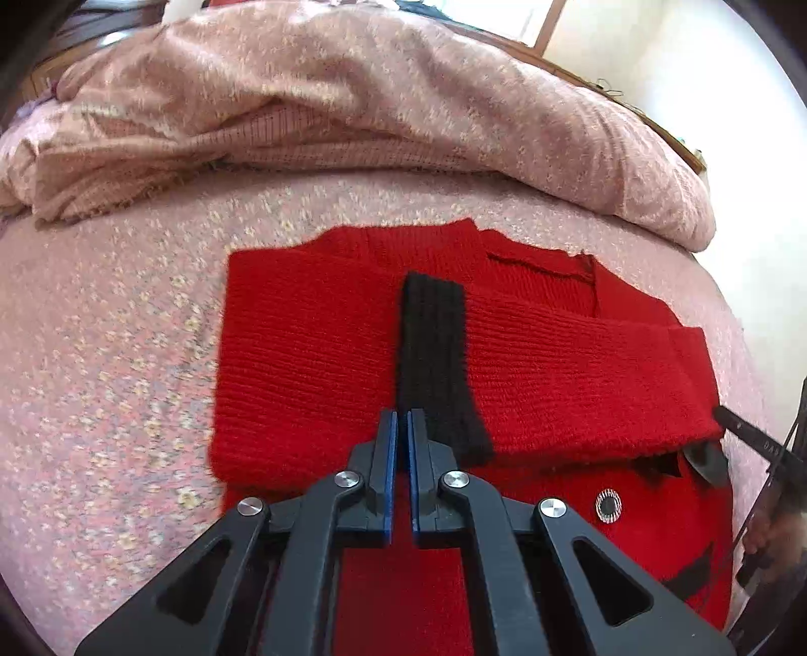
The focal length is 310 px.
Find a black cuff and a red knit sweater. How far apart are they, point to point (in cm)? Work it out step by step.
Black cuff: pixel (434, 364), depth ≈ 15.5 cm
Red knit sweater: pixel (313, 353), depth ≈ 14.7 cm
Offset across the image ≈ 6.0 cm
Depth offset = 15.5 - 14.7 = 0.8 cm
Total distance = sqrt(offset across the image^2 + depth offset^2) = sqrt(6.0^2 + 0.8^2) = 6.1 cm
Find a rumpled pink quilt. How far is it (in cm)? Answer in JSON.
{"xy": [353, 101], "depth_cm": 20.8}
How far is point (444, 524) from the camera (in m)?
0.066
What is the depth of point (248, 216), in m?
0.223
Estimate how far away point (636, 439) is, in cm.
14.6
